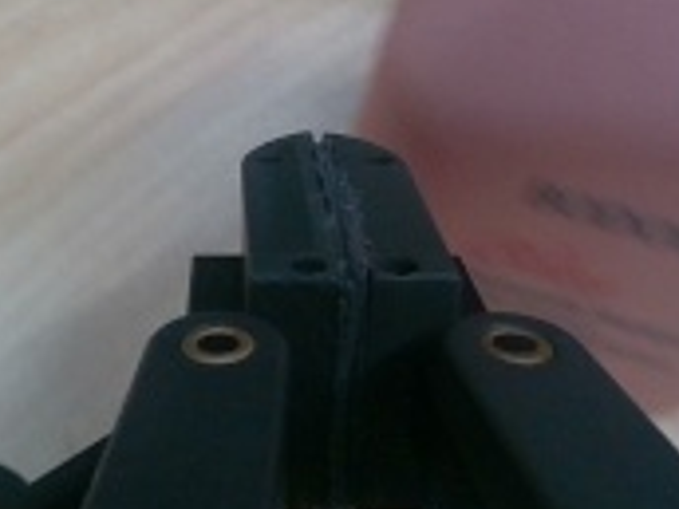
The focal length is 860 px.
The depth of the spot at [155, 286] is 0.151 metres.
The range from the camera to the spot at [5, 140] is 0.159 metres.
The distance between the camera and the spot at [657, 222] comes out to 0.117 metres.
